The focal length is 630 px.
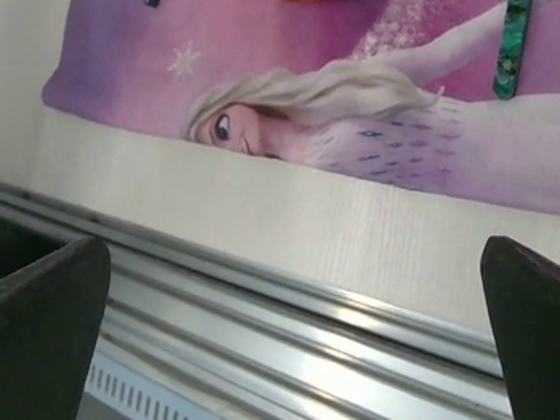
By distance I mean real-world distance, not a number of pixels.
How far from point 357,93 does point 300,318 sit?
0.523 ft

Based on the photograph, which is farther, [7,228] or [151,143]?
[7,228]

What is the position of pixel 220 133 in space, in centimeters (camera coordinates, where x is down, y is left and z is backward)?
(-5.9, 4.5, -48.0)

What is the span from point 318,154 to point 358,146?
0.104ft

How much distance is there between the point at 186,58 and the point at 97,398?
0.309 m

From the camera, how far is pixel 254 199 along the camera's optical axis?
47.2 centimetres

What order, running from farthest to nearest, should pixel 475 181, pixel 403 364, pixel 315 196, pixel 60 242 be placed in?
pixel 60 242 > pixel 315 196 > pixel 403 364 > pixel 475 181

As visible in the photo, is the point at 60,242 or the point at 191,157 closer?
the point at 191,157

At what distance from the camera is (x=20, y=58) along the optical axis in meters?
0.686

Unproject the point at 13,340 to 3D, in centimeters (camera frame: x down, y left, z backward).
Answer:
(2.1, 4.2, -10.4)

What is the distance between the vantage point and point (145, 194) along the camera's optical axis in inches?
21.60

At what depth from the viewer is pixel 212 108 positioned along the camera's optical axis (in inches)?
19.26

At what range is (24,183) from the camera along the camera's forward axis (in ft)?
2.189

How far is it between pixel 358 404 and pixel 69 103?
0.395 m

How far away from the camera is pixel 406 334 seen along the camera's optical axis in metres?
0.394

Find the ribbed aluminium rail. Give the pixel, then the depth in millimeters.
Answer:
(278, 331), 455 millimeters

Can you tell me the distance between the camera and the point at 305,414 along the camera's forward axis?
0.437m

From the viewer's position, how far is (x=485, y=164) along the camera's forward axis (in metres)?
0.359
